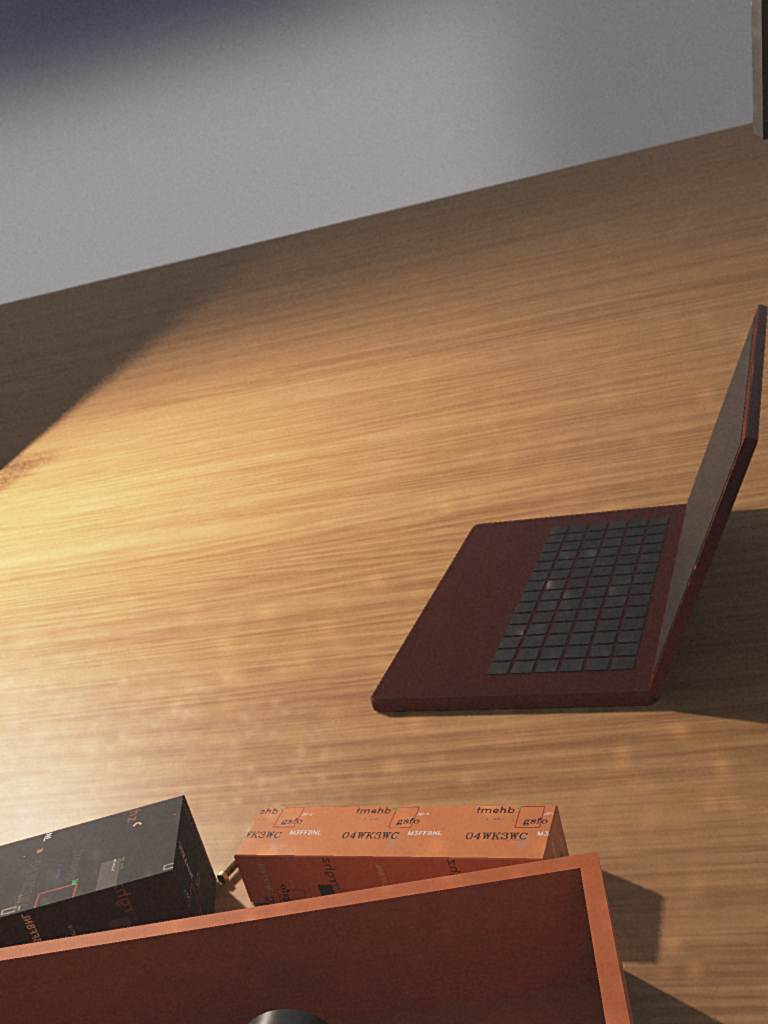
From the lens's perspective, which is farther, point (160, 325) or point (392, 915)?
point (160, 325)

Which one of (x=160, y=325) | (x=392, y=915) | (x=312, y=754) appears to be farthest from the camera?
(x=160, y=325)

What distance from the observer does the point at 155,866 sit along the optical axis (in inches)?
23.51

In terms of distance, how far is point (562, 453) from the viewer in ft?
4.124

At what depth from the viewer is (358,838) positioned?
625 millimetres

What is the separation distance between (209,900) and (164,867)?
0.069 m

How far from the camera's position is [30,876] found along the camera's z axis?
2.029 ft

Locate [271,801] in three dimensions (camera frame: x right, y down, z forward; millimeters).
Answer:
(-79, 204, 748)

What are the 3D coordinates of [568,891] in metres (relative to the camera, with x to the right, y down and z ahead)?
(0.088, 0.182, 0.507)

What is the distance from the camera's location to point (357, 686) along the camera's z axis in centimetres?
86.8

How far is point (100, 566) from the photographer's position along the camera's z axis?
129.9 centimetres

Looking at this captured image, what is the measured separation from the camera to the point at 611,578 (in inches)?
35.61

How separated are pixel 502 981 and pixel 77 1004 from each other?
221 mm

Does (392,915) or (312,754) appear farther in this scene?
(312,754)

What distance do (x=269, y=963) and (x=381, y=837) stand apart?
0.357 ft

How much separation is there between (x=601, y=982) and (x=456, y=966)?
0.111 metres

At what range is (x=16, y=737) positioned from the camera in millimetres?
936
